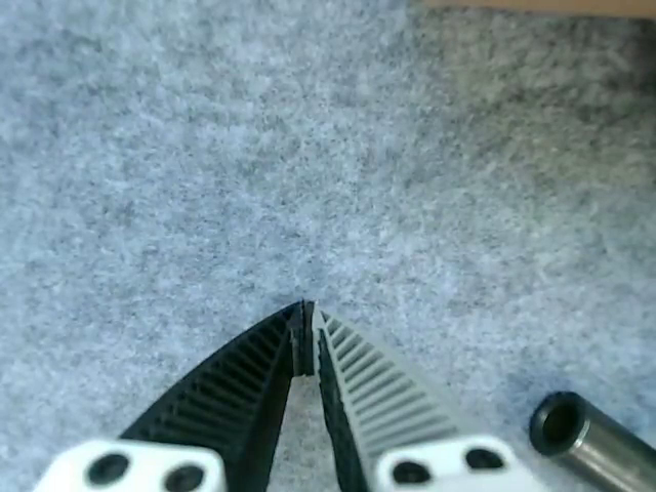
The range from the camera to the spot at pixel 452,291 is 11 cm.
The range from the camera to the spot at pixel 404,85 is 9 cm.
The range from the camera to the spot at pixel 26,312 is 11 cm.
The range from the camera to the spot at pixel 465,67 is 9 cm.
